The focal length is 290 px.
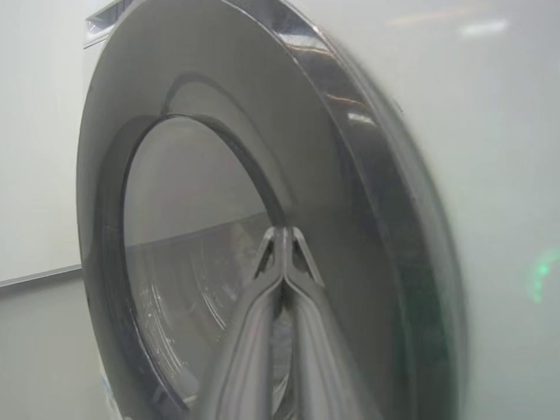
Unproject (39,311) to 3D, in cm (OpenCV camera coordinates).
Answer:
(-86.3, 36.1, 95.9)

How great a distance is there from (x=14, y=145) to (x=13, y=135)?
0.035 m

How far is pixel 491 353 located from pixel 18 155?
1.325m

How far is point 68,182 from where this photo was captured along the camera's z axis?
3.468ft

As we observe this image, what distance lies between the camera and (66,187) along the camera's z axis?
41.85 inches

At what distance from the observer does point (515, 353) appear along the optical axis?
13.3 cm

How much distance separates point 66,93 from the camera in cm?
102.6

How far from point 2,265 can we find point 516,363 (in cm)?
138.9

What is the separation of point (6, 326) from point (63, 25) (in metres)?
1.043

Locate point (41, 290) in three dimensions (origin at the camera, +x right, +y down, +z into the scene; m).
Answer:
(-0.940, 0.314, 1.061)

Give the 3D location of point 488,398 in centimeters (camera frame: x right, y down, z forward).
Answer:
(11.8, 10.6, 15.2)

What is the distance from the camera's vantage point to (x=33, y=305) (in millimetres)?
978

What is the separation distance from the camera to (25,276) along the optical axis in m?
1.013

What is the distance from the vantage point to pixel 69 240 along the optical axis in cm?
109.3

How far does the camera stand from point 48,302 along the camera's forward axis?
1.006 m

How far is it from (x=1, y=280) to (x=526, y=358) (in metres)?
1.413

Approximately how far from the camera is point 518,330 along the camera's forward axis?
128 mm
